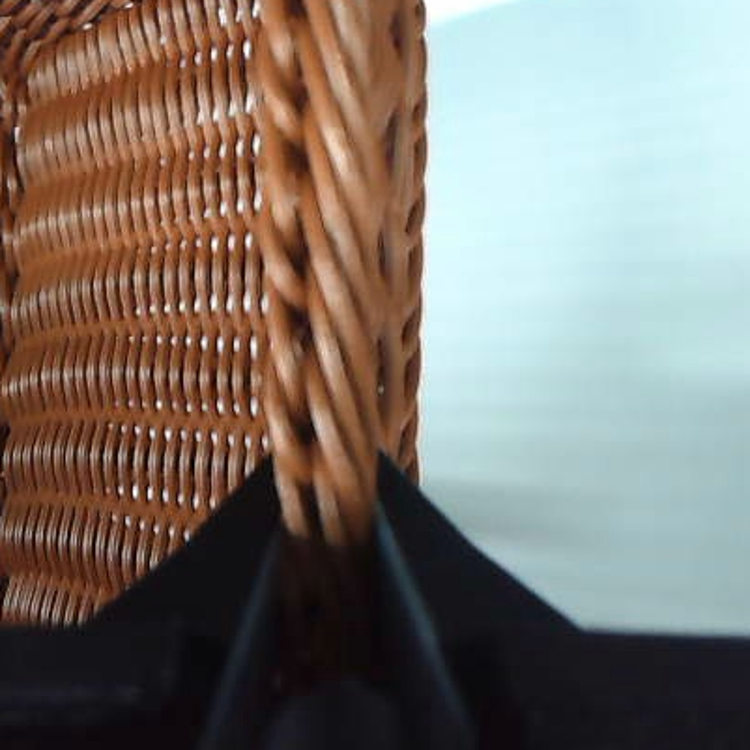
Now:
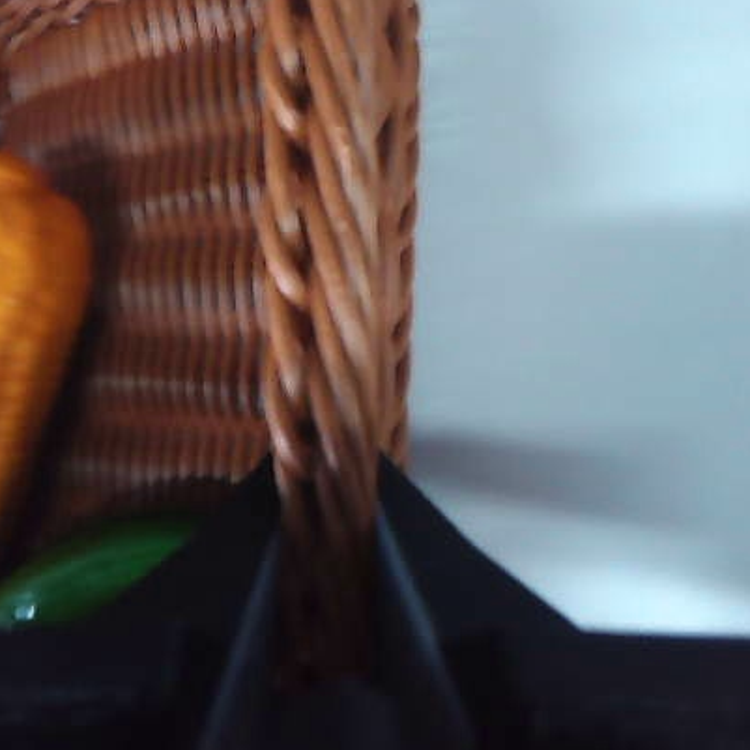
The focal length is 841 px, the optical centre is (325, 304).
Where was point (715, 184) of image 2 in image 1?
[598, 486]
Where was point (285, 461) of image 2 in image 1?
moved
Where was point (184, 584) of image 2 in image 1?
on the gripper
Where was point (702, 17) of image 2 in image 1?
[601, 381]
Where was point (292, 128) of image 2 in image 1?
moved
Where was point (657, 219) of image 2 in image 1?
[562, 503]
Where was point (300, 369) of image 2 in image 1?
moved
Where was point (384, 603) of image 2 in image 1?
on the gripper
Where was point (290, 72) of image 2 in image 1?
moved
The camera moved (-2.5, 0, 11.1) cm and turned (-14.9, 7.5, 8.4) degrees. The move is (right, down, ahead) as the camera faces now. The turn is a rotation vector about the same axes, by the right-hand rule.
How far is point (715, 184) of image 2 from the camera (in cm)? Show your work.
In image 1: (598, 486)
Lens distortion: small
Without the rotation = (598, 486) rotated by (14.9, -7.5, -8.4) degrees = (484, 231)
Shift in x = 484 − 715 = -231 px
Pixels from centre = 484 − 325 = 159 px
Depth = (focal length × move right − pixels from centre × move ahead) ÷ shift = (841 × (-2.5) − 159 × 11.1) ÷ (-231) = (-2102.5 − 1764.9) ÷ (-231) = -3867.4 ÷ (-231) = 16.7 cm
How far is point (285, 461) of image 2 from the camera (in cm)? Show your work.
In image 1: it moved, so can't triangulate
Depth by eye ≈ 10.9 cm
